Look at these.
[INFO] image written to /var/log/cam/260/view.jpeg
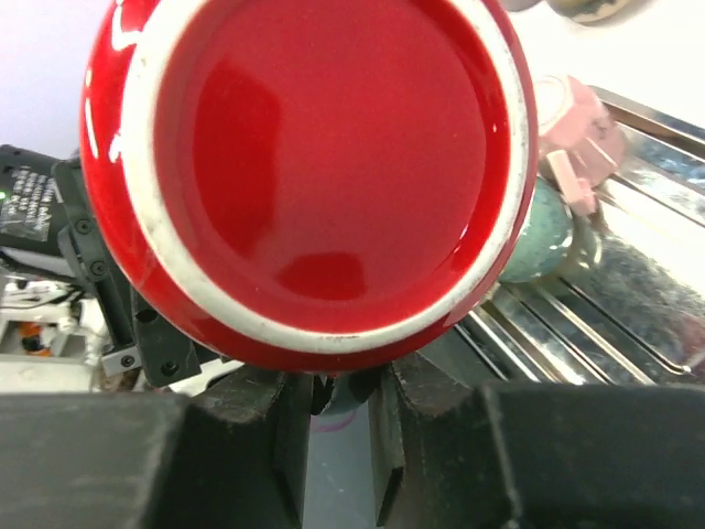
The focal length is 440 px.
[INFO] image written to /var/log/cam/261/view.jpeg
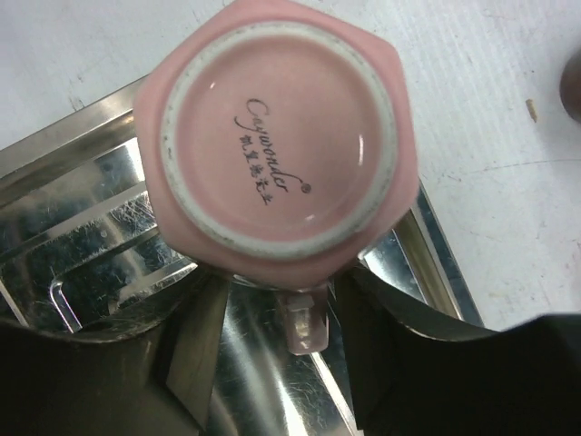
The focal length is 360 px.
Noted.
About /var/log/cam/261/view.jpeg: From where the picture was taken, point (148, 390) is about 2.5 inches away.
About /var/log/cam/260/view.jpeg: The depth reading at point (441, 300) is 3.4 inches.
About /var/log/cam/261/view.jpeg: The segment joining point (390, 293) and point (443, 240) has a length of 4.2 inches.
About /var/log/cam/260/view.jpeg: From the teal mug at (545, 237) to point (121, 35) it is 14.8 inches.
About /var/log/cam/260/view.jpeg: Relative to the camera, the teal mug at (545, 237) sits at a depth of 15.0 inches.
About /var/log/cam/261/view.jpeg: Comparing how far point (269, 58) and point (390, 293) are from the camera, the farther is point (390, 293).
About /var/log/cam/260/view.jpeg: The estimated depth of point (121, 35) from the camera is 2.7 inches.
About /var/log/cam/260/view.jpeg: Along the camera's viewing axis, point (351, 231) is 3.3 inches out.
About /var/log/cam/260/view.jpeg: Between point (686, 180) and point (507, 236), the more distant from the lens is point (686, 180).
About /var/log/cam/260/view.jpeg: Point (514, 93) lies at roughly 3.3 inches from the camera.
